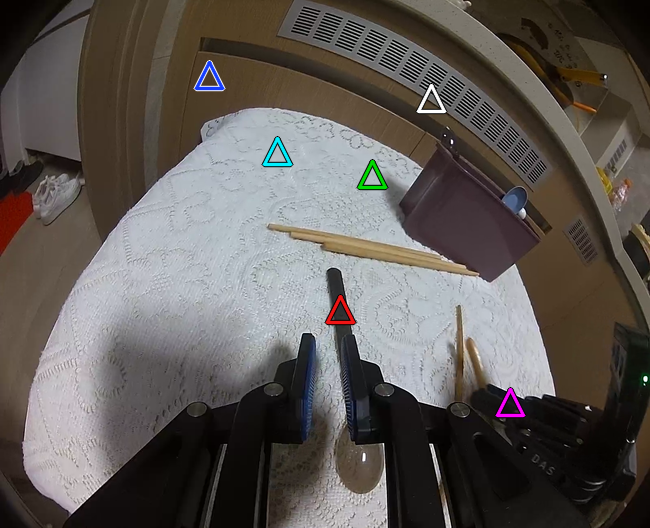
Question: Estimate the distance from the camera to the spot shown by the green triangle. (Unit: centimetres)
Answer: 35.2

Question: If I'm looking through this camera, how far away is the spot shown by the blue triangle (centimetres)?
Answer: 31.0

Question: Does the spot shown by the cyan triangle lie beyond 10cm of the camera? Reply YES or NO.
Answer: YES

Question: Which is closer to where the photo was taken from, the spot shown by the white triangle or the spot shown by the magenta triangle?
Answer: spot shown by the magenta triangle

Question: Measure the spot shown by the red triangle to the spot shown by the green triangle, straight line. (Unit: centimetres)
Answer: 25.3

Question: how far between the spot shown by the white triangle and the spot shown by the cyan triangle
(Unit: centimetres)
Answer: 28.0

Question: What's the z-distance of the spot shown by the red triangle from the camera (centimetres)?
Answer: 18.1

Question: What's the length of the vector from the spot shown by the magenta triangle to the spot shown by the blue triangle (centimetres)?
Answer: 60.8

